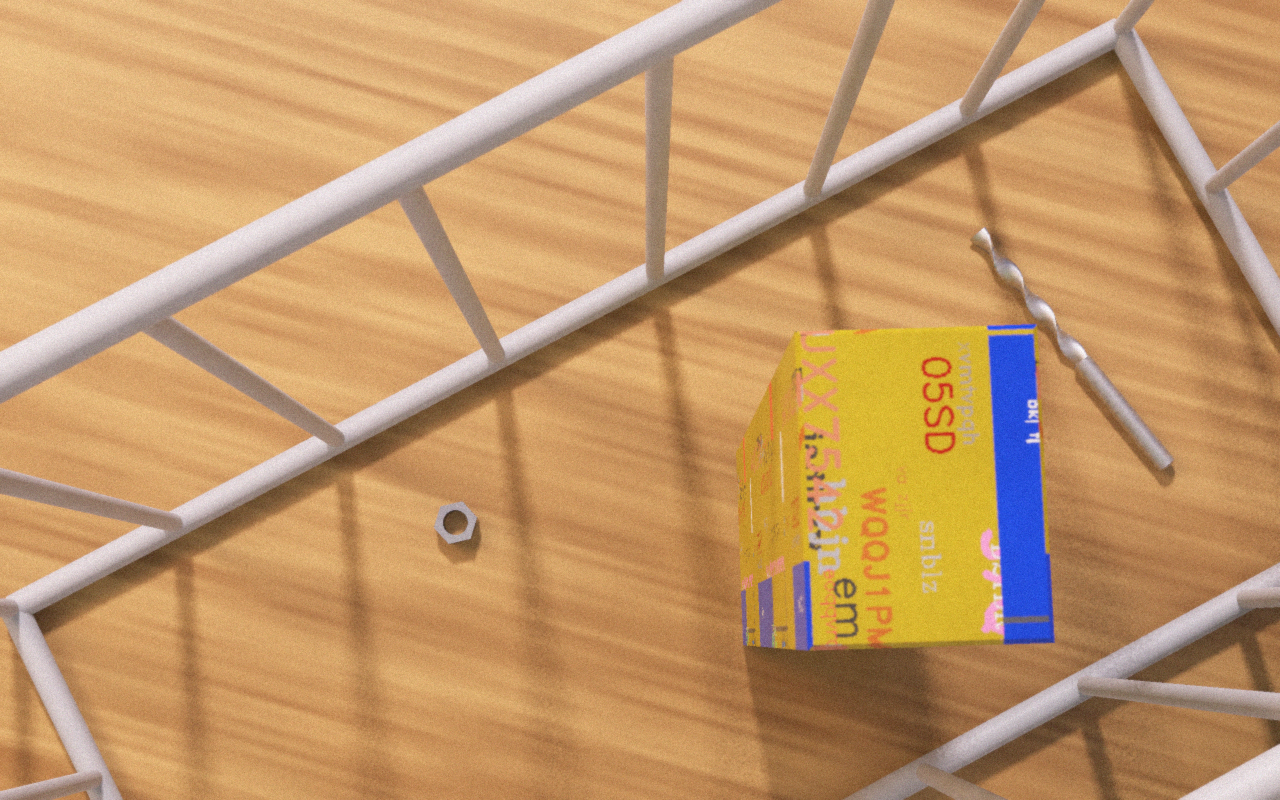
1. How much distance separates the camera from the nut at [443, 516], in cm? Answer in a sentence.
It's roughly 48.7 centimetres from the lens.
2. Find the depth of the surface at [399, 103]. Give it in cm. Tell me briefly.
About 50.5 centimetres.
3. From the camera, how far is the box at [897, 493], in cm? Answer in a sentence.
I'd estimate 29.4 centimetres.
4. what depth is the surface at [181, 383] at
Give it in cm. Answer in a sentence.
The depth is 49.7 centimetres.
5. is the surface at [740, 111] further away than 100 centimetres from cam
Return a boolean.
False
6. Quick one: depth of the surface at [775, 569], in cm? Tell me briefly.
Somewhere near 35.8 centimetres.
